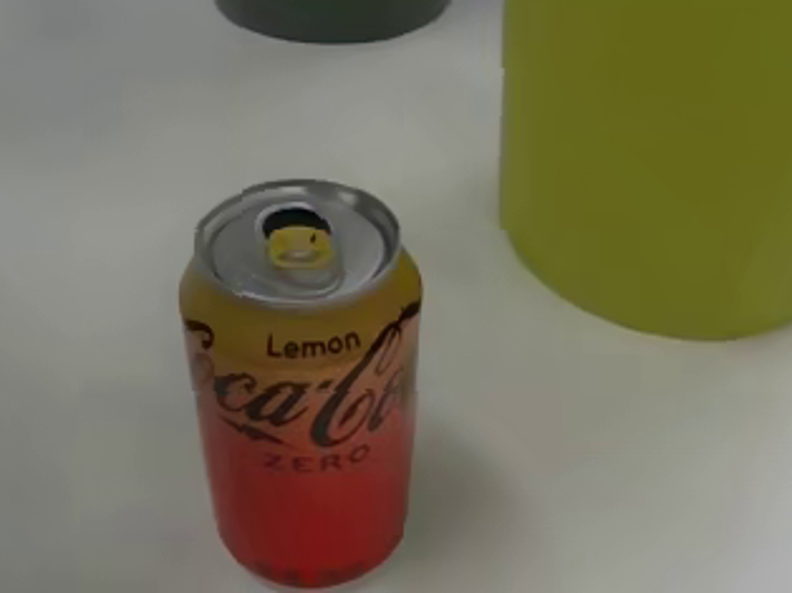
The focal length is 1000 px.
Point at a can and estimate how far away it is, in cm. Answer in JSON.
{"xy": [301, 420], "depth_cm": 26.4}
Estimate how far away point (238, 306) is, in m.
0.248
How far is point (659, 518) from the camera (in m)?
0.352
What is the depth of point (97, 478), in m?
0.364
